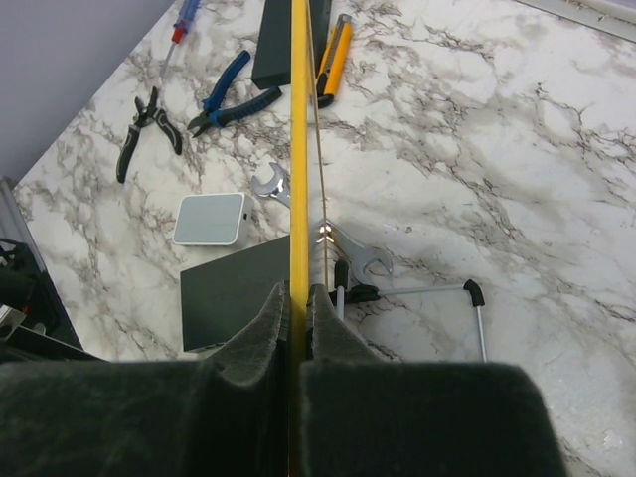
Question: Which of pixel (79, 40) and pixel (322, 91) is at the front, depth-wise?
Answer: Pixel (322, 91) sits closer.

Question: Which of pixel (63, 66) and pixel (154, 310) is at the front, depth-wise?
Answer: Pixel (154, 310) sits closer.

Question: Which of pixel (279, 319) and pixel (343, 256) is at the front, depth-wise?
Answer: Pixel (279, 319) sits closer.

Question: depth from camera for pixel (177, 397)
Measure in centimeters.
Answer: About 3.2cm from the camera.

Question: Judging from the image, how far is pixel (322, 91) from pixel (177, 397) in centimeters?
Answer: 50.8cm

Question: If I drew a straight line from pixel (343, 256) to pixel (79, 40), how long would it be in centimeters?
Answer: Straight line: 65.4cm.

